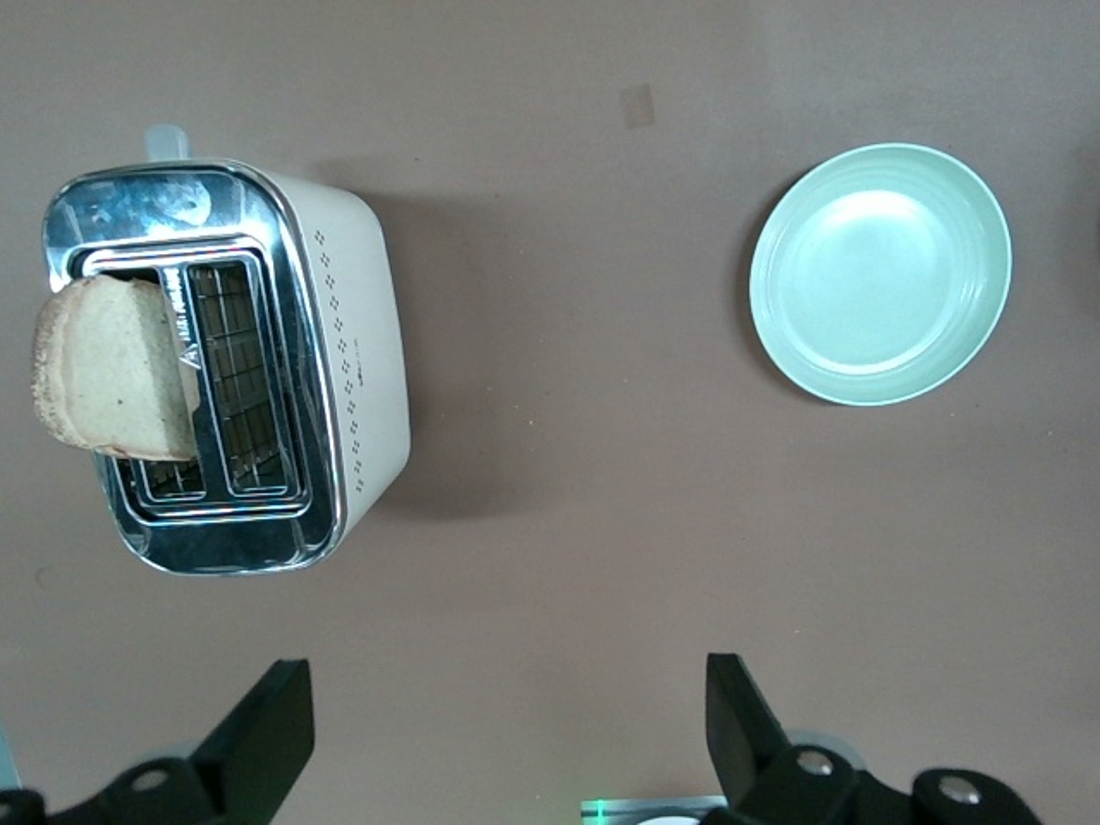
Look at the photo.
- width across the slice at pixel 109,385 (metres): 0.076
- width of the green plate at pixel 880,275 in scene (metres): 0.200
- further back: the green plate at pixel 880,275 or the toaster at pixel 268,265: green plate
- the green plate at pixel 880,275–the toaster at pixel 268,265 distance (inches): 17.8
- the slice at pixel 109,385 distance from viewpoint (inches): 14.3
